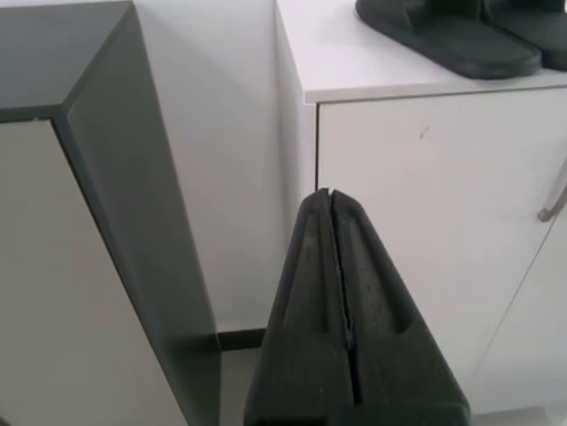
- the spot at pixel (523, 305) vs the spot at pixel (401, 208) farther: The spot at pixel (523, 305).
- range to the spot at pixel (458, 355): 66.3 centimeters.
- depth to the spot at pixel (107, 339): 54.1 centimeters.
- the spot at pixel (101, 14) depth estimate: 50.2 centimeters.
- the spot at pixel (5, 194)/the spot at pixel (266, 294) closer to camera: The spot at pixel (5, 194).
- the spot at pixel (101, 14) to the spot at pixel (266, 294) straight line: 70.2 centimeters.
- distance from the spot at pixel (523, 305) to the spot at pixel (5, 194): 63.9 centimeters.
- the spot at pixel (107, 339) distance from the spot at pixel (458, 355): 52.4 centimeters.
